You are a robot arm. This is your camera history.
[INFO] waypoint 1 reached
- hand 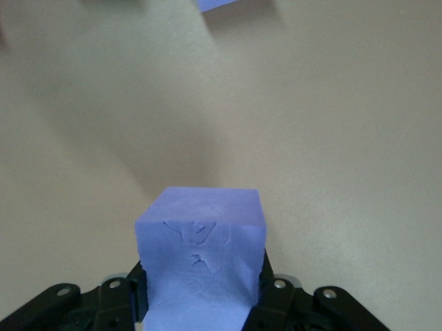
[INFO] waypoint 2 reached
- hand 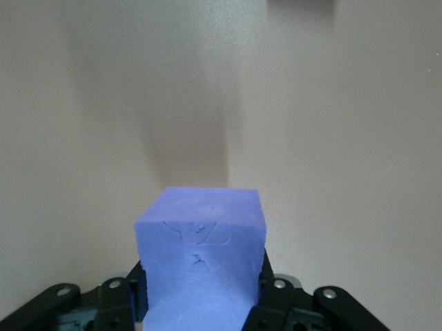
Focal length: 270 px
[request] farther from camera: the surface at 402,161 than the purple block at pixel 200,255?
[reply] Yep
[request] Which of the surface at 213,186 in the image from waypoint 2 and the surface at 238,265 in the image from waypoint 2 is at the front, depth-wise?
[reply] The surface at 238,265 in the image from waypoint 2
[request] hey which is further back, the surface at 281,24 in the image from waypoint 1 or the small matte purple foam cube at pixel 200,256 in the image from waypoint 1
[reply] The surface at 281,24 in the image from waypoint 1
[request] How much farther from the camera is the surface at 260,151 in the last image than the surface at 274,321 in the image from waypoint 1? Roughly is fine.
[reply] 0.17 m
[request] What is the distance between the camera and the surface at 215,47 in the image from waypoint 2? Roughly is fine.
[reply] 0.24 m
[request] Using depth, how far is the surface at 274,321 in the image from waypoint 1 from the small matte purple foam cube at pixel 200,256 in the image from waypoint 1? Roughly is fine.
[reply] 0.05 m
